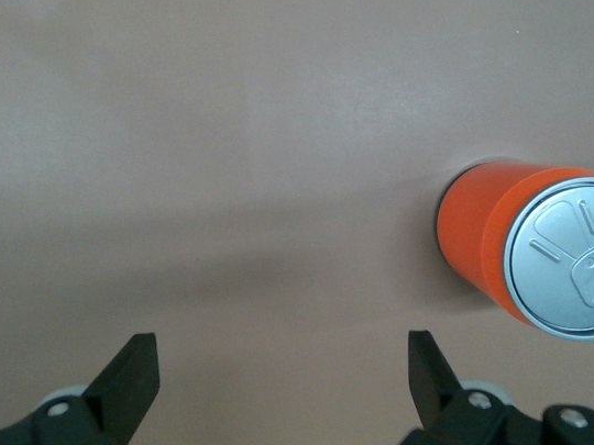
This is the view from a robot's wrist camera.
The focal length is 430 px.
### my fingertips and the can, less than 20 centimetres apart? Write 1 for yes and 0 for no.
0

